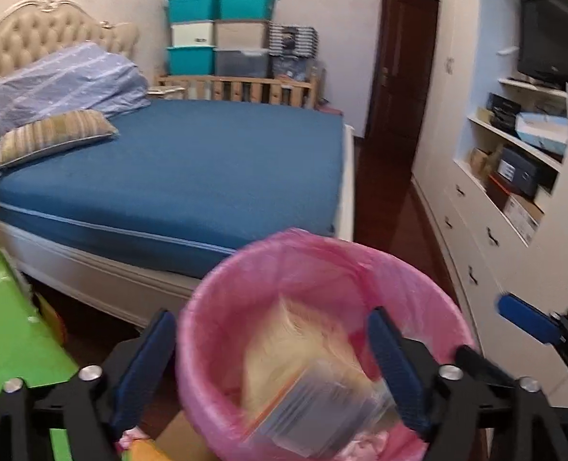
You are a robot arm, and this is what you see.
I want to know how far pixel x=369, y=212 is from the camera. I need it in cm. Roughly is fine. 209
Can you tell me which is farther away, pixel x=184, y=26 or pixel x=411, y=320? pixel x=184, y=26
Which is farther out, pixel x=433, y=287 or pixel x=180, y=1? pixel x=180, y=1
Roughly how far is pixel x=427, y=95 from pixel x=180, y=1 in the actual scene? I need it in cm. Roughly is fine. 300
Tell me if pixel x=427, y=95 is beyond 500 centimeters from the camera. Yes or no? No.
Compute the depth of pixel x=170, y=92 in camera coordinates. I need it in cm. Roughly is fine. 266
